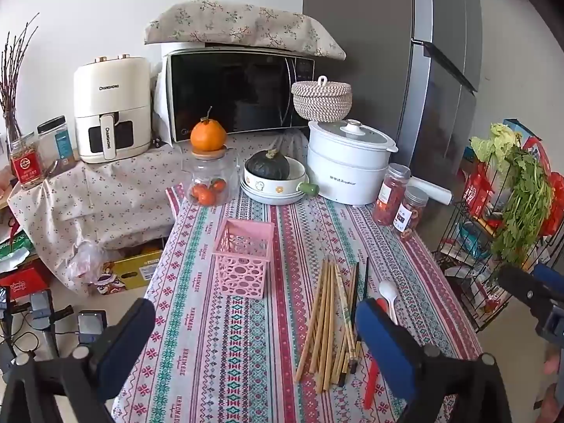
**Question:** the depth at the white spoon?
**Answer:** 36.6 cm

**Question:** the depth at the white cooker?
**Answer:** 48.9 cm

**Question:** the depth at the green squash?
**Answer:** 52.6 cm

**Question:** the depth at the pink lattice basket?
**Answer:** 32.9 cm

